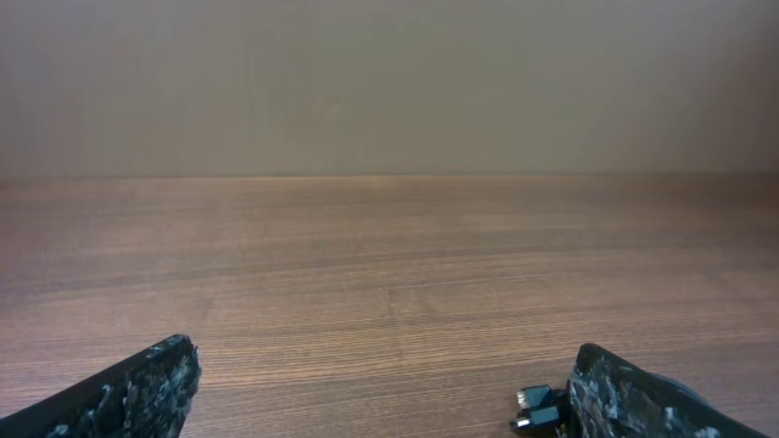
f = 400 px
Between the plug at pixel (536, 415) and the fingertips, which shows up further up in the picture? the fingertips
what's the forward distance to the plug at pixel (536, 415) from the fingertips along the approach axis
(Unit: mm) 103
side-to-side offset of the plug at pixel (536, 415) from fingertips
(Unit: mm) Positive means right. +96
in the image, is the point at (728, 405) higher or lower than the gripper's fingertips lower
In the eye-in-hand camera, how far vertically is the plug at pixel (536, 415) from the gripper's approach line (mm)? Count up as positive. -155
